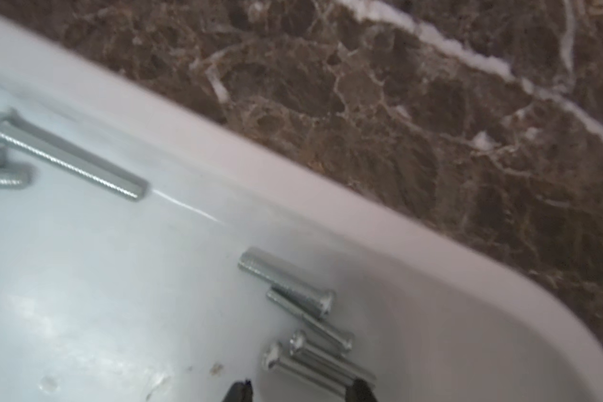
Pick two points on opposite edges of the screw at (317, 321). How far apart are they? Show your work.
Physical size ≈ 3.4 cm
Opposite edges: (270, 288), (352, 346)
Apparent size = √((352 − 270)² + (346 − 288)²) = 100 px
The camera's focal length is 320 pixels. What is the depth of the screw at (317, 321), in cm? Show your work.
Depth = focal length × physical size ÷ apparent size = 320 × 3.4 ÷ 100 = 10.9 cm
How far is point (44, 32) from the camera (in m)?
0.097
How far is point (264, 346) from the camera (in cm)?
10.7
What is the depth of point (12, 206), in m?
0.096
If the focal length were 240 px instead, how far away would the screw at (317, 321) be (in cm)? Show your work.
Depth = focal length × physical size ÷ apparent size = 240 × 3.4 ÷ 100 = 8.2 cm
